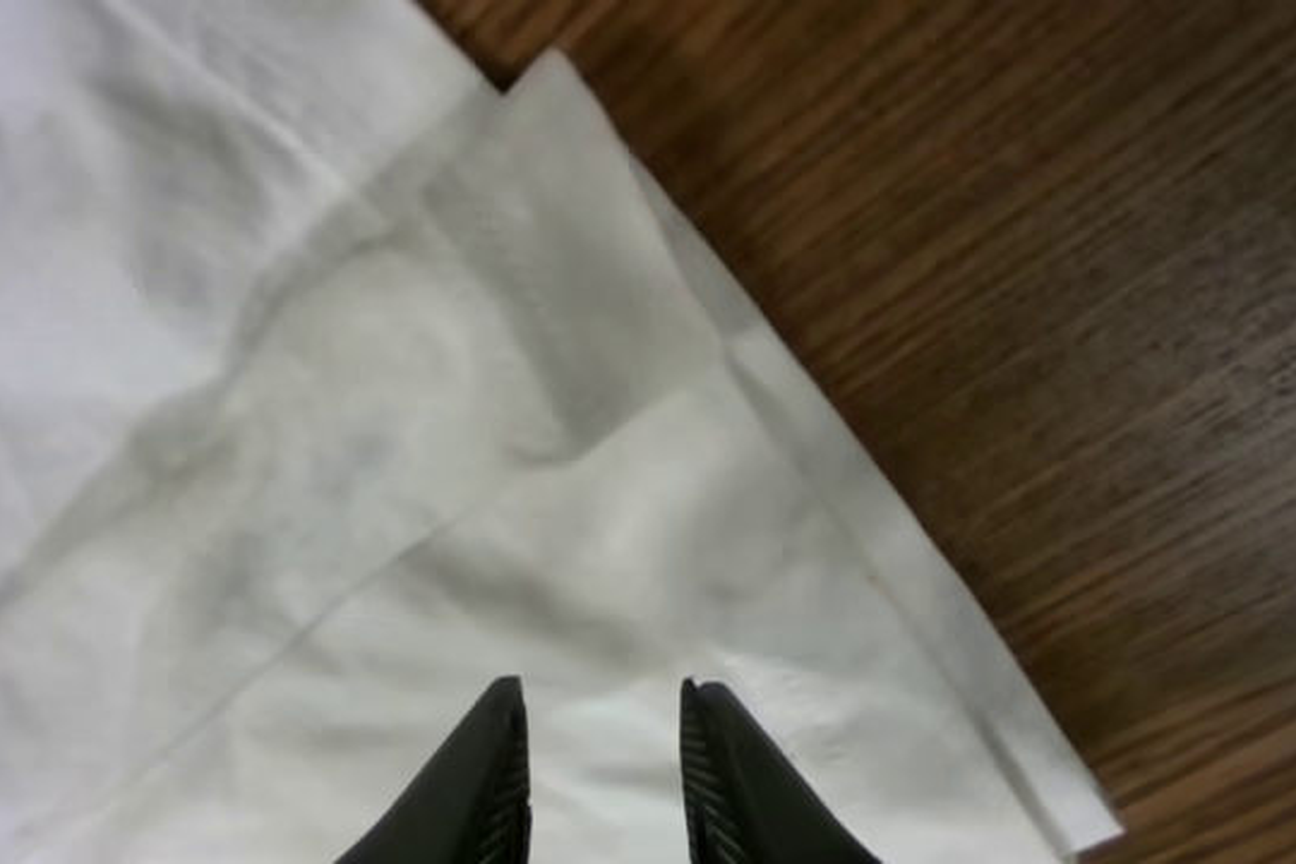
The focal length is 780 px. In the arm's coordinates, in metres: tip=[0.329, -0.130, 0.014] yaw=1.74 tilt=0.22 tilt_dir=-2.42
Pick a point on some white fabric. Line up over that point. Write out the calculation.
White fabric: at (354, 430)
Going straight down, the gripper lands at: (641, 615)
Offset right in the picture ~ -0.044 m
Offset up in the picture ~ 0.029 m
Picture right, in the arm's axes = (cos(yaw), sin(yaw)) = (cos(1.74), sin(1.74)) = (-0.168, 0.986)
Picture up, in the arm's axes = (-sin(yaw), cos(yaw)) = (-0.986, -0.168)
Move = offset right * picture right + offset up * picture up = -0.044 * (-0.168, 0.986) + 0.029 * (-0.986, -0.168) = (-0.021, -0.048) m
New position = tip + move = (0.329, -0.130) + (-0.021, -0.048) = (0.308, -0.178) m
Length of the move = sqrt((-0.021)**2 + (-0.048)**2) = 0.052 m
Lined up already (within 0.02 m)? 0.052 >= 0.02, so no
